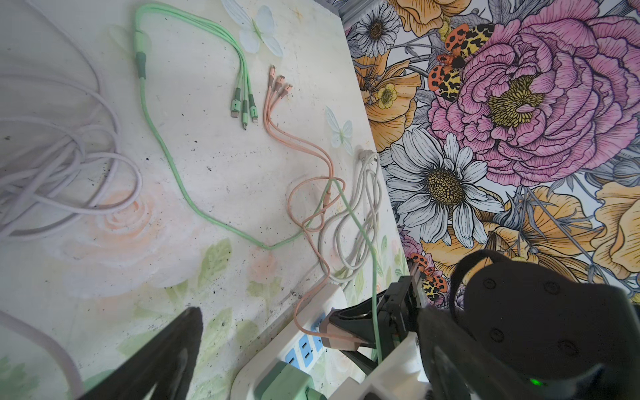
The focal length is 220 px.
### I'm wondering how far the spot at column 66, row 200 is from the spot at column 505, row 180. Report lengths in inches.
29.5 inches.

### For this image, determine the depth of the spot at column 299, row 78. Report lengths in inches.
16.5 inches.

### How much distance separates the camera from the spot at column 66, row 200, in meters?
0.169 meters.

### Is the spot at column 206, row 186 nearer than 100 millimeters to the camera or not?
No.

